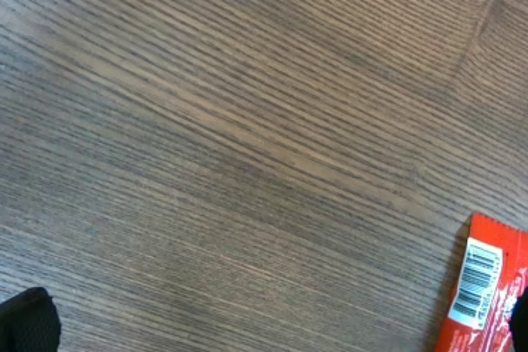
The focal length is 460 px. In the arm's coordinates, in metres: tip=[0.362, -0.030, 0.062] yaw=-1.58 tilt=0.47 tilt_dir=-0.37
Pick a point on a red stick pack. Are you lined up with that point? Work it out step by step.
Red stick pack: pixel (504, 250)
Where the gripper would land: (250, 239)
Gap right in the picture ~ 0.102 m
Gap up in the picture ~ -0.006 m
Picture right, in the arm's axes = (cos(yaw), sin(yaw)) = (cos(-1.58), sin(-1.58)) = (-0.009, -1.000)
Picture up, in the arm's axes = (-sin(yaw), cos(yaw)) = (1.000, -0.009)
Move = gap right * picture right + gap up * picture up = 0.102 * (-0.009, -1.000) + (-0.006) * (1.000, -0.009) = (-0.007, -0.102) m
New position = tip + move = (0.362, -0.030) + (-0.007, -0.102) = (0.355, -0.132) m
Distance to move = sqrt((-0.007)**2 + (-0.102)**2) = 0.102 m
Lined up (within 0.02 m)? 0.102 >= 0.02, so no
